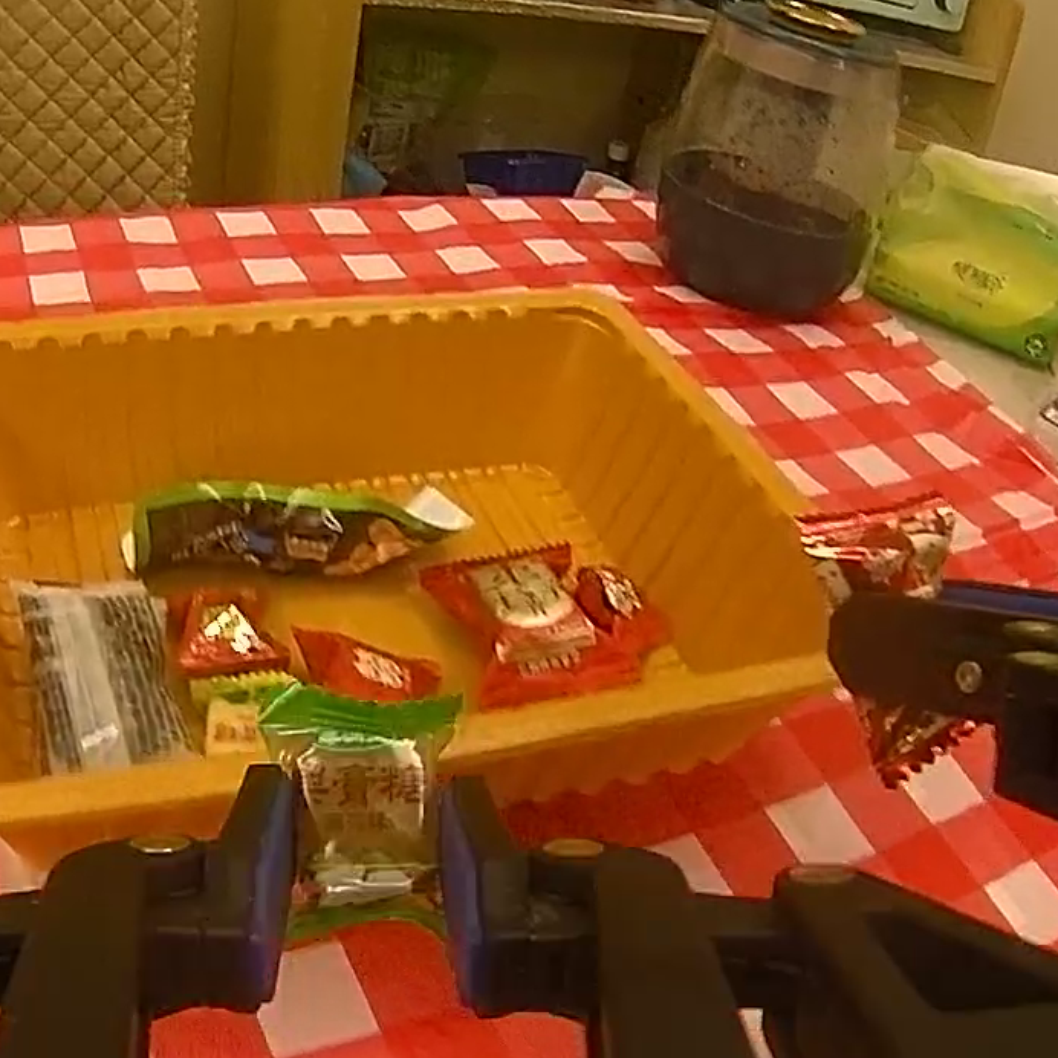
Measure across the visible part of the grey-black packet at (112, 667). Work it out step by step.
Physical size: about 3.8 cm
Edge pixels: (35, 681), (162, 659)
Apparent size = sqrt((162 - 35)^2 + (681 - 659)^2) = 129 px
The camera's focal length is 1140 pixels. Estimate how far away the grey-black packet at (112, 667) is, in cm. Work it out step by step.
Depth = focal length * physical size / apparent size = 1140 * 3.8 / 129 = 33.6 cm
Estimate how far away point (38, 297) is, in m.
0.54
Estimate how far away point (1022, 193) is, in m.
0.62
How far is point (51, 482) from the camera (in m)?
0.41
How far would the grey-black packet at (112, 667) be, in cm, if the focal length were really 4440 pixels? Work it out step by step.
Depth = focal length * physical size / apparent size = 4440 * 3.8 / 129 = 130.8 cm
